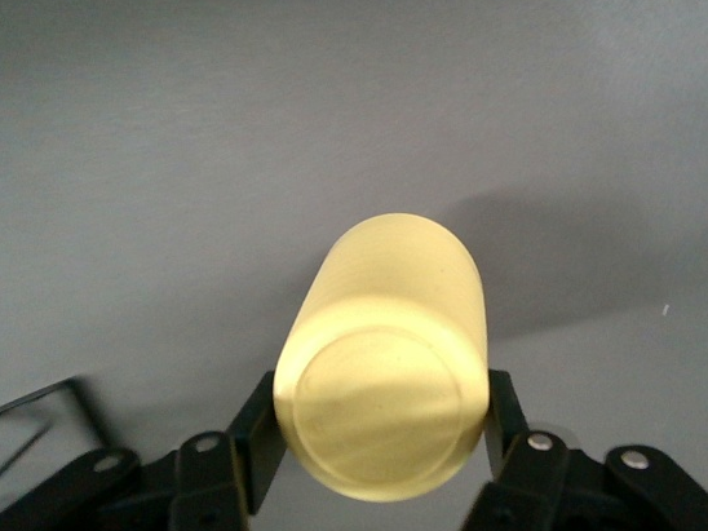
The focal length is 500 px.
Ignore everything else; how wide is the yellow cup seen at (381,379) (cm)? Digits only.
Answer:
5.5
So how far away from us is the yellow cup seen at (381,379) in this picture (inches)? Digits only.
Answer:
5.0
